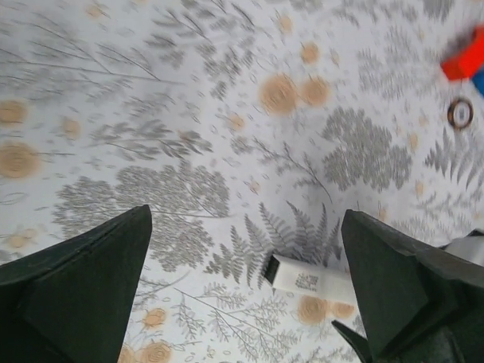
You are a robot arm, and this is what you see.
### Operator check: the red block left or right of TCP?
right

### Range to the red block?
383 millimeters

